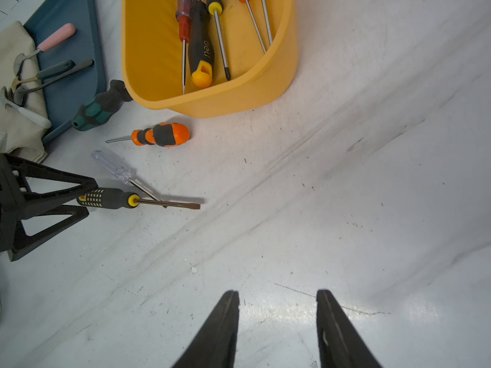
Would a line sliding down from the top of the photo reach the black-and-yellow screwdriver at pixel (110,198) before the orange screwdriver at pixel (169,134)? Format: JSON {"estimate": "no"}
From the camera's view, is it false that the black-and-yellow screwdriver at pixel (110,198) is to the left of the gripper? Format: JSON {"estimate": "no"}
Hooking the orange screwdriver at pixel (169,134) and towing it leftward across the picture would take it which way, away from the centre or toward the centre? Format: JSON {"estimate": "away from the centre"}
